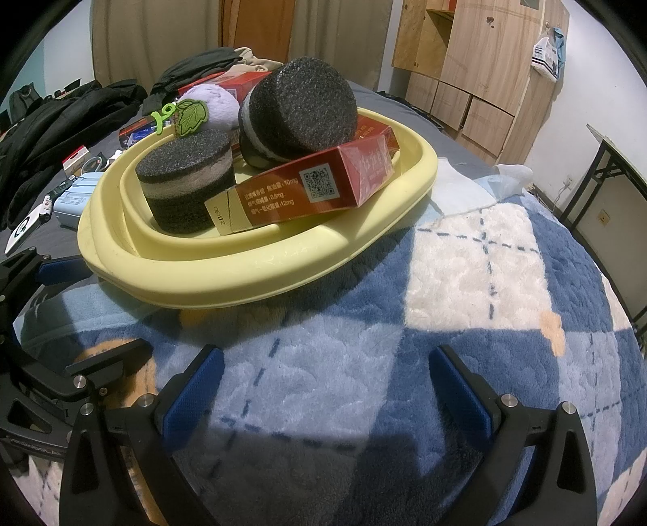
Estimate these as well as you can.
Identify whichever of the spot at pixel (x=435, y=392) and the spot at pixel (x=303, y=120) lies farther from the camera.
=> the spot at pixel (x=303, y=120)
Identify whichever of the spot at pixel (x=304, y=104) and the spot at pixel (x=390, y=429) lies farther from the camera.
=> the spot at pixel (x=304, y=104)
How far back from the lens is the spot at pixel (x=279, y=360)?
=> 3.6 in
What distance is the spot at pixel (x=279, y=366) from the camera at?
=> 3.5 in
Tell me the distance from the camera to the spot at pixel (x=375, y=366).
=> 3.7 in
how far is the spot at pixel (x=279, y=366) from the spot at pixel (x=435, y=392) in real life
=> 2.5 in
